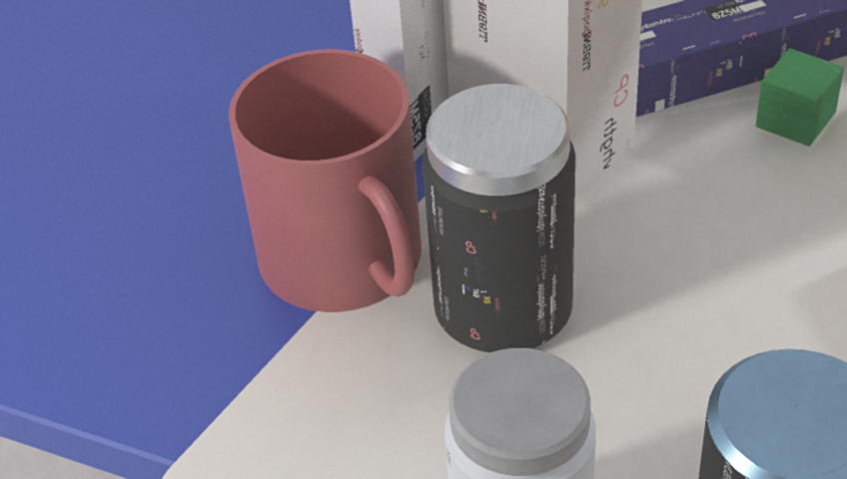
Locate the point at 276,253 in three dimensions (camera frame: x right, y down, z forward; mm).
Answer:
(-77, 8, 755)

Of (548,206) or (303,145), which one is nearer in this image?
(548,206)

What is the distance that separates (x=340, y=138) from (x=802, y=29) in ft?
0.956

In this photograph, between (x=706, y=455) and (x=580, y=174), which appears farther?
(x=580, y=174)

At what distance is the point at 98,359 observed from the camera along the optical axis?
758mm

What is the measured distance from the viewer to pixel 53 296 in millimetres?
793

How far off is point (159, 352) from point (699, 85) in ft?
1.177

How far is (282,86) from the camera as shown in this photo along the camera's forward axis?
76.7 cm

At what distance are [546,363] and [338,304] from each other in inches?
7.70

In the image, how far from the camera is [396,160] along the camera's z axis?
72.3cm

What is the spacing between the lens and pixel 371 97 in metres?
0.772

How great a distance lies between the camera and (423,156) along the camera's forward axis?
0.695 m

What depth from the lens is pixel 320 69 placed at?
2.518 feet

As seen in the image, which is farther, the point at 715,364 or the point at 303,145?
the point at 303,145

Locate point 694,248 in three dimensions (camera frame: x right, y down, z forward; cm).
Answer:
(14.8, 0.5, 79.0)

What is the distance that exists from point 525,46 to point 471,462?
0.269m

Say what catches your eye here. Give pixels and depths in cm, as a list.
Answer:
- jar [500, 217]: 66.8 cm

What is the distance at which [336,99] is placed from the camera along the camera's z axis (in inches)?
30.78
